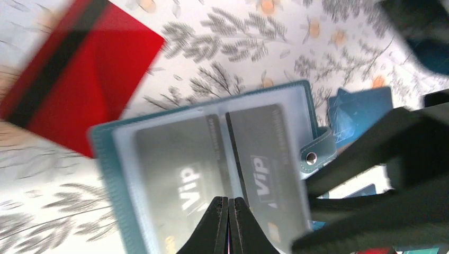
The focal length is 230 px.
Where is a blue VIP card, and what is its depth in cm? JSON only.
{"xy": [357, 108], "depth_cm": 21.2}
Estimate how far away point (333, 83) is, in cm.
20.1
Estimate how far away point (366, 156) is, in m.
0.113
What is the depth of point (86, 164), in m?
0.131
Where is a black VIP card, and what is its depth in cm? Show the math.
Pixel: (180, 146)
Edges: (147, 193), (228, 176)
Size in the image = sqrt((228 - 147)^2 + (193 - 176)^2) = 83 px
Physical size: about 5.6 cm
Depth = focal length * physical size / size in the image = 230 * 5.6 / 83 = 15.5 cm
